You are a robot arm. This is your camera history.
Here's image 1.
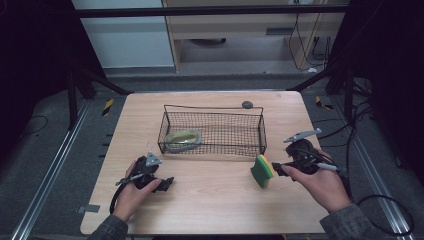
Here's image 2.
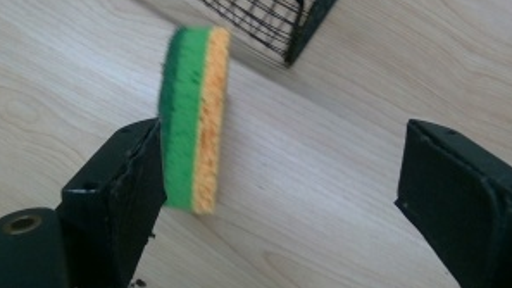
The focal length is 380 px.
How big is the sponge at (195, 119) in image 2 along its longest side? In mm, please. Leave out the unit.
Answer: 74
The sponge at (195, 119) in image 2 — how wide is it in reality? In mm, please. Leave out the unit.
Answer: 25
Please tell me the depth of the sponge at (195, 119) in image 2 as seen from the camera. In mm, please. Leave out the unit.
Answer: 145
